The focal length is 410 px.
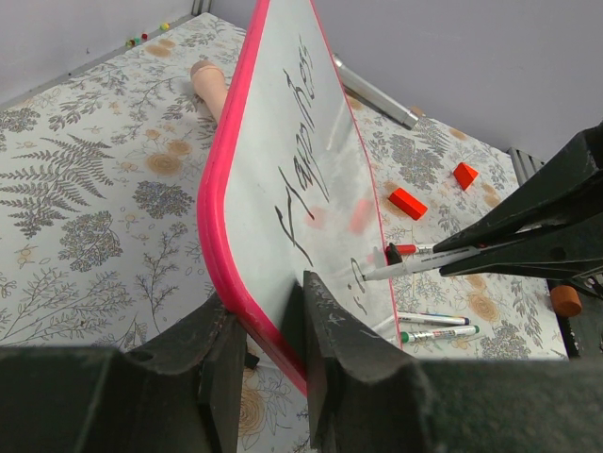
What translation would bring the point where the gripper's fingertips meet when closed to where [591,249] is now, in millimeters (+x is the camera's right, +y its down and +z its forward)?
(149, -9, 52)

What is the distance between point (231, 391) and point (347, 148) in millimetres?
271

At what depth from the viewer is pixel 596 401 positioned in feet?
0.105

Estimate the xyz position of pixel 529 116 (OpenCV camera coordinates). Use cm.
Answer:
(46.5, -22.5, 85.3)

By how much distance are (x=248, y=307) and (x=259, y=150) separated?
64 millimetres

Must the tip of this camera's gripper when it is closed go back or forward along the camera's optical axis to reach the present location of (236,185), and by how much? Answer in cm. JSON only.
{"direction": "back", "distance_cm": 2.9}

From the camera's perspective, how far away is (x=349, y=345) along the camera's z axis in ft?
0.266

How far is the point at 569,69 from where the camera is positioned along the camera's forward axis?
785 mm

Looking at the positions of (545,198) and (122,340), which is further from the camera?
(122,340)

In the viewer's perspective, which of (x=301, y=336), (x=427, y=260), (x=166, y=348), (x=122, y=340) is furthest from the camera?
(x=122, y=340)

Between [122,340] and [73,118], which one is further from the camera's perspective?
[73,118]

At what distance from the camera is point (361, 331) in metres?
0.090

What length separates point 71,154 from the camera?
422 millimetres

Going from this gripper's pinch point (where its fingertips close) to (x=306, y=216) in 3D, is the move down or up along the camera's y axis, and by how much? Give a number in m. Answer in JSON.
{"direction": "up", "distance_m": 0.025}

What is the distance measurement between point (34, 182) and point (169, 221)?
0.133 metres

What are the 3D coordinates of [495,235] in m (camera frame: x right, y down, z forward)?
(0.121, 0.006, 0.259)

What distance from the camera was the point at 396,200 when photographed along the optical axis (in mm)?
576

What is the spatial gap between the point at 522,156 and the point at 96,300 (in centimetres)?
87.5

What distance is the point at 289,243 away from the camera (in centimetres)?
15.1

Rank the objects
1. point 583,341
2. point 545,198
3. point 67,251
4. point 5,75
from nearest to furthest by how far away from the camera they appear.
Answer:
point 545,198 < point 67,251 < point 5,75 < point 583,341

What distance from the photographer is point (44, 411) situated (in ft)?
0.097

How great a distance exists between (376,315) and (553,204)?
0.405ft

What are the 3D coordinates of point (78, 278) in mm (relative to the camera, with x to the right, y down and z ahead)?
(-186, 44, 326)

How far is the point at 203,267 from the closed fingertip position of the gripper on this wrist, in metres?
0.248

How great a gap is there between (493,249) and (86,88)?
1.684ft

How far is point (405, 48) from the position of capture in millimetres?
820

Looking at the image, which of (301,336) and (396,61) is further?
(396,61)
